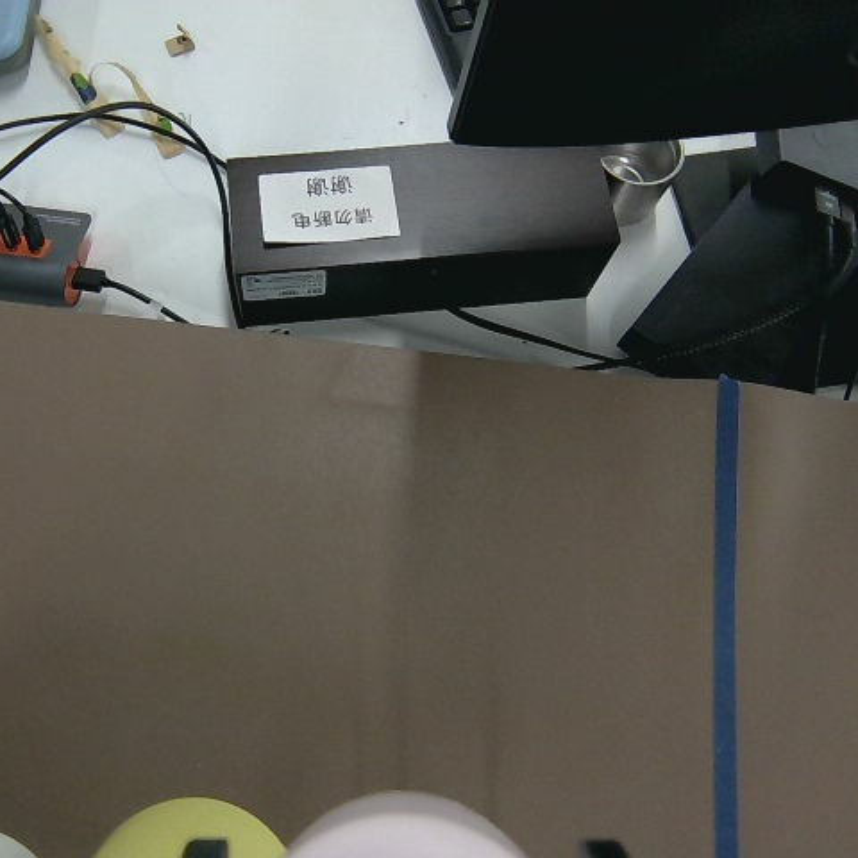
(1) Edge to edge, how wide is the black box located at (501, 224)?
Solution: 97 mm
(2) How far from the black box located at (501, 224) is the cup located at (640, 168)?
Solution: 105 mm
(3) At what distance from the camera does the black box located at (501, 224) appear?
Solution: 487 mm
(4) What would the black box located at (501, 224) measure tip to tip?
Solution: 223 mm
